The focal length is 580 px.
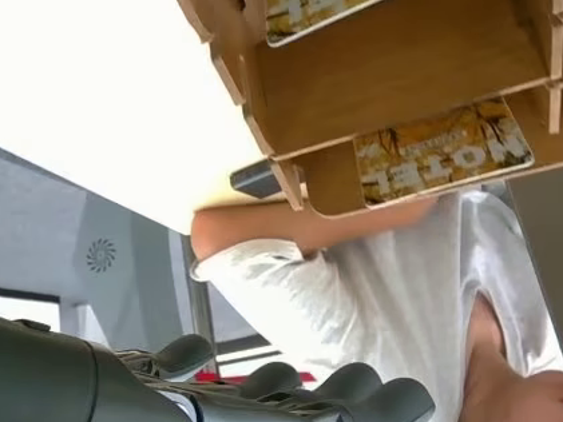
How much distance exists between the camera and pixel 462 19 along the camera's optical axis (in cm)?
19.6

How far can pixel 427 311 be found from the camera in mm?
660

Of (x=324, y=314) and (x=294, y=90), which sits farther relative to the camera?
(x=324, y=314)

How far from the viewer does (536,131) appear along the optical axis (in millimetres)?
199

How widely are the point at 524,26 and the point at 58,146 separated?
32.4 centimetres

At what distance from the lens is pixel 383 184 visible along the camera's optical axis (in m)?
0.180

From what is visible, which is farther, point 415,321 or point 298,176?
point 415,321

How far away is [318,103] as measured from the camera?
0.665 ft

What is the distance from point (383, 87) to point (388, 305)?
1.608ft

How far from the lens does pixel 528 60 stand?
0.184 m

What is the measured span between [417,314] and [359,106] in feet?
1.647

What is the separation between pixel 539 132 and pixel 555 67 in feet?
0.093

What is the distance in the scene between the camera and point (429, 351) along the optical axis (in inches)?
25.34

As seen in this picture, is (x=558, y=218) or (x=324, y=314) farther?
(x=324, y=314)

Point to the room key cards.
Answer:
(437, 150)

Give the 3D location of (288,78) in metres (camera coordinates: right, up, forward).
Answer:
(0.002, 0.048, 0.209)

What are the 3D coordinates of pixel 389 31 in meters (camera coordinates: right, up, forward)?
(0.038, 0.063, 0.204)

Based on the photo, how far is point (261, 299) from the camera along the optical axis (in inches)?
23.46
